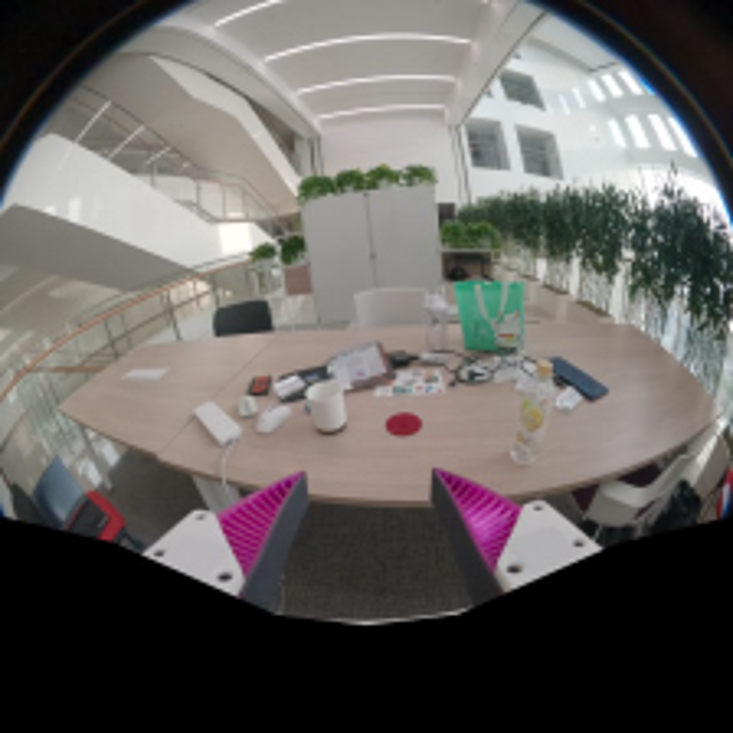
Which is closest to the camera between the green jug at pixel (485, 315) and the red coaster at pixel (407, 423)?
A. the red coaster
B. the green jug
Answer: A. the red coaster
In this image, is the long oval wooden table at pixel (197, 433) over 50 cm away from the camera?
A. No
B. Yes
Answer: B. Yes
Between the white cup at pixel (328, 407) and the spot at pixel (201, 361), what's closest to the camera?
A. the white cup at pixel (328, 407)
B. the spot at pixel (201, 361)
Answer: A. the white cup at pixel (328, 407)
